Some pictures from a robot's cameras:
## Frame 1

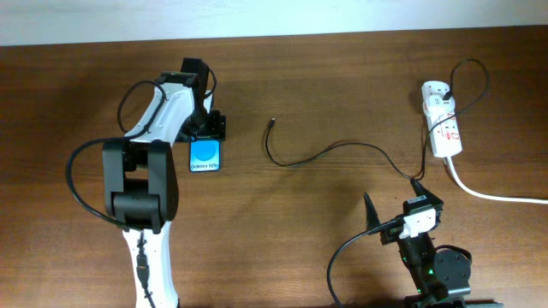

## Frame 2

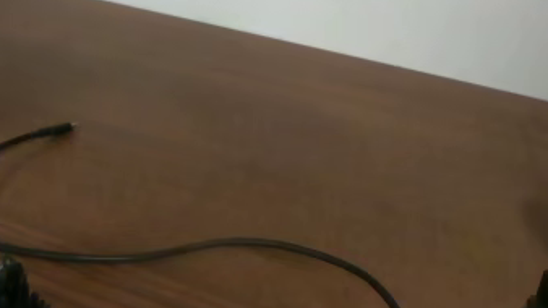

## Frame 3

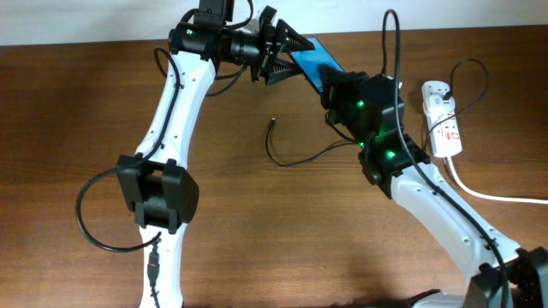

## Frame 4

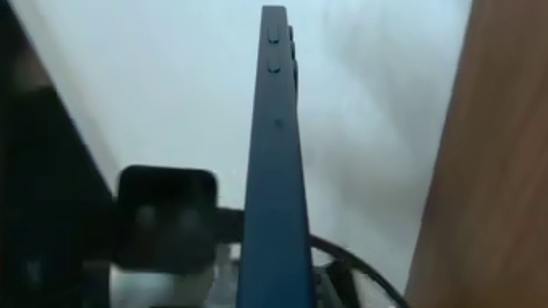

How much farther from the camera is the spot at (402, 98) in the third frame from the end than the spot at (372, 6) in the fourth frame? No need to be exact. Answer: 96 millimetres
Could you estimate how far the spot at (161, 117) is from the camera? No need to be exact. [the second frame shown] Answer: 463 millimetres
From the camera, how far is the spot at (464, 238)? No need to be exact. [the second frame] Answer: 381 millimetres
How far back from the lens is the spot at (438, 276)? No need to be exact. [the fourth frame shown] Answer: 805 millimetres
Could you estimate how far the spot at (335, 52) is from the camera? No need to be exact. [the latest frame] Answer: 489 millimetres
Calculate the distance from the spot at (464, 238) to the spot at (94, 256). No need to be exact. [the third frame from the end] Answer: 250 millimetres
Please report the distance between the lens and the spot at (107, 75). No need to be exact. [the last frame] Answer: 438 millimetres
